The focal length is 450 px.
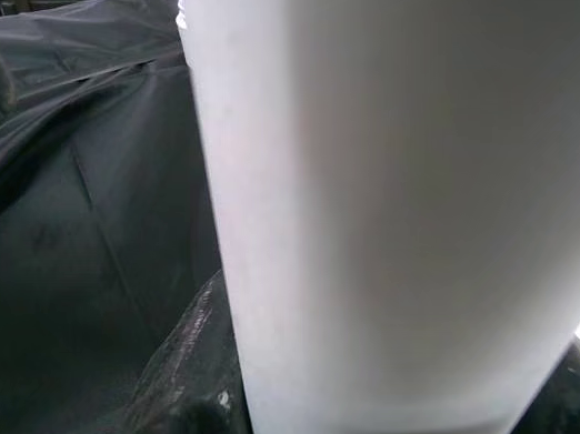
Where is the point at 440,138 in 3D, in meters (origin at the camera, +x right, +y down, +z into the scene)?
(0.015, -0.008, 0.043)

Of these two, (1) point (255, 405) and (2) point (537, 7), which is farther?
(1) point (255, 405)

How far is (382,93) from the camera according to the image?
42 mm

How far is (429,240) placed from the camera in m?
0.048

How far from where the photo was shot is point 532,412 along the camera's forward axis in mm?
60

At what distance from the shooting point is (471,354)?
2.20 inches

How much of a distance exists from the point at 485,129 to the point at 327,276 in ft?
0.075

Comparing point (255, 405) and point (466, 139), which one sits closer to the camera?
point (466, 139)

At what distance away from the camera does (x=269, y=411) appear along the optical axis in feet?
0.201

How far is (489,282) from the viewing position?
51 millimetres

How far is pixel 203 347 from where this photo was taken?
0.062 meters

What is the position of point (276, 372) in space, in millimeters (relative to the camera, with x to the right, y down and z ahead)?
(-2, 20, 57)

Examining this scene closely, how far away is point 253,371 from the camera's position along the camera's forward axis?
60mm

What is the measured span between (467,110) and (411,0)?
0.011 meters

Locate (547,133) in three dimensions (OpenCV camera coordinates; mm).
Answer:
(25, -8, 42)

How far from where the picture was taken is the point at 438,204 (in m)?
0.046

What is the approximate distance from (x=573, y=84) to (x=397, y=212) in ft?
0.065
